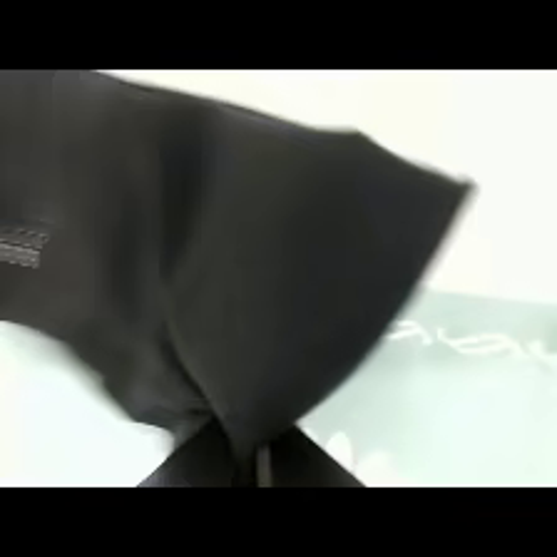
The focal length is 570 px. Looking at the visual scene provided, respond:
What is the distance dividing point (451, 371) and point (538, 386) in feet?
0.104

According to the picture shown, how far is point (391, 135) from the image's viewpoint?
0.746ft

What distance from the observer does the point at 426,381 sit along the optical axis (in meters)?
0.239

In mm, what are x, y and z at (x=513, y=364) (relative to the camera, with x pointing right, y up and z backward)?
(103, -21, -217)

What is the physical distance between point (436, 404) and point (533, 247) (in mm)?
74

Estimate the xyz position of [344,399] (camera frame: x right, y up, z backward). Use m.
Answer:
(0.047, -0.041, -0.262)

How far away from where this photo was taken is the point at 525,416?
218 mm

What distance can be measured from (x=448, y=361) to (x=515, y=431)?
3.6 cm

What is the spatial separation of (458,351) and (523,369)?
0.024 meters

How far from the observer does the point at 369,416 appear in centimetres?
25.7

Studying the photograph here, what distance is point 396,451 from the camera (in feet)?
0.827

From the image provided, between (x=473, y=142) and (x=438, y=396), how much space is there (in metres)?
0.101

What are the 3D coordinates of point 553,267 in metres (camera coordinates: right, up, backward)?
(0.109, 0.015, -0.201)

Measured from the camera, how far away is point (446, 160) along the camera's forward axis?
0.709 feet

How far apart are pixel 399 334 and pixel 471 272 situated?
0.040 m

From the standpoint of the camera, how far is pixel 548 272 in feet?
0.665

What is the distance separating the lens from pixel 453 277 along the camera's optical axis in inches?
8.80

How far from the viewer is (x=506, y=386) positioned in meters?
0.220
